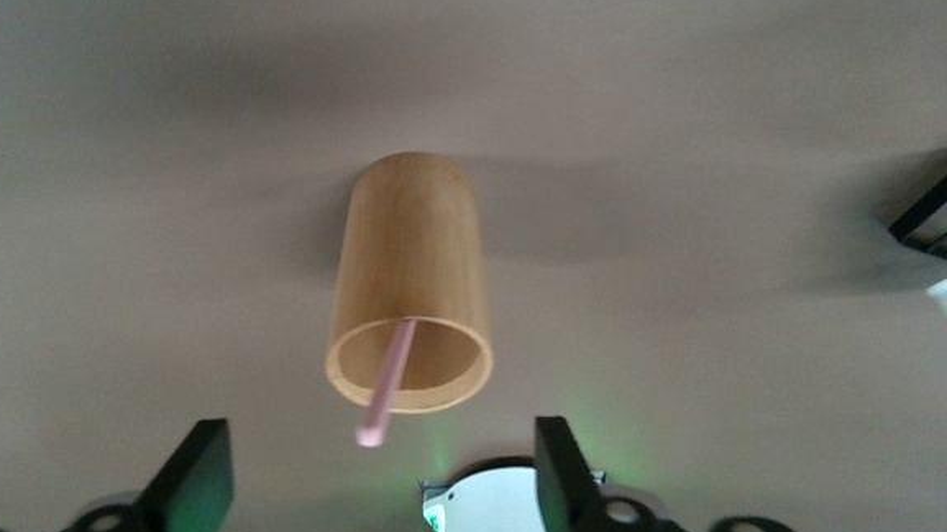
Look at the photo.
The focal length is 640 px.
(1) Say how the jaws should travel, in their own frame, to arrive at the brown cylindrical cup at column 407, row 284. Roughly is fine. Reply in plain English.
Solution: I can touch the brown cylindrical cup at column 407, row 284 with my fingertips by moving 0 centimeters right, 0 centimeters up and 14 centimeters forward.
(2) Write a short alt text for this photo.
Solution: Wooden cylinder and pink stick near a gripper
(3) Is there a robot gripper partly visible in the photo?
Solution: Yes, parts of a gripper show along the bottom edge.
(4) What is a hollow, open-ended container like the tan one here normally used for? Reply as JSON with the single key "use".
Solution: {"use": "holding things such as sticks or utensils"}
